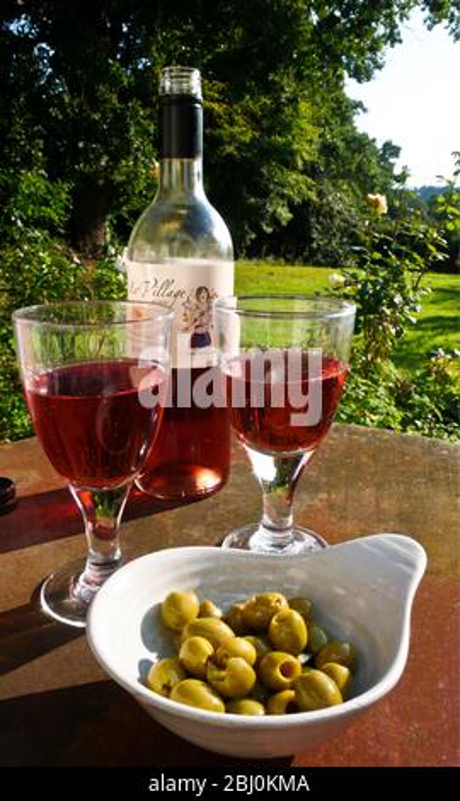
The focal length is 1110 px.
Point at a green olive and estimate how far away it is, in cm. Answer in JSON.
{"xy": [198, 696], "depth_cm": 49.2}
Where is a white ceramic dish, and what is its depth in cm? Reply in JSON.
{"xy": [224, 578], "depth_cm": 58.5}
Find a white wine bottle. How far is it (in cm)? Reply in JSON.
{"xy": [188, 288], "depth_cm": 69.5}
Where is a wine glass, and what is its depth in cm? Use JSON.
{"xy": [92, 421], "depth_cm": 59.3}
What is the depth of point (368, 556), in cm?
56.8
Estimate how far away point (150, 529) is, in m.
0.705
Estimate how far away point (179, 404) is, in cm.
77.8
